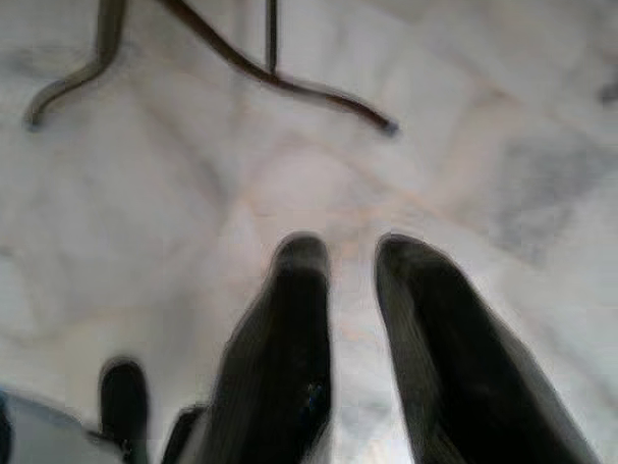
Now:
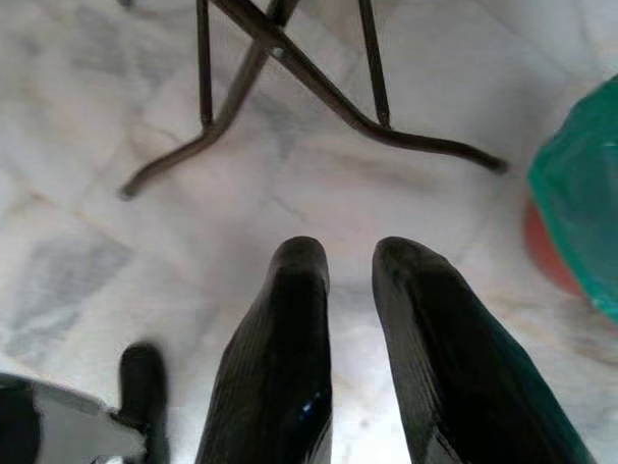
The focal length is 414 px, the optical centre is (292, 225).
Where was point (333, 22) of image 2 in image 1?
out of view
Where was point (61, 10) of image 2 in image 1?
out of view
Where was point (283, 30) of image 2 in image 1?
out of view
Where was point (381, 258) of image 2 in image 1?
on the gripper
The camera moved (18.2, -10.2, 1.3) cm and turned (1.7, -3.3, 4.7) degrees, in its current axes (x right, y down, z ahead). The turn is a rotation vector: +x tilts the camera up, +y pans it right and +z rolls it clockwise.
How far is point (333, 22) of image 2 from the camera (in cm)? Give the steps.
Match in image 1: out of view, so can't triangulate
Depth by eye ≈ 76.8 cm
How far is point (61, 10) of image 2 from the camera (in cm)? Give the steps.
Match in image 1: out of view, so can't triangulate
Depth by eye ≈ 87.3 cm
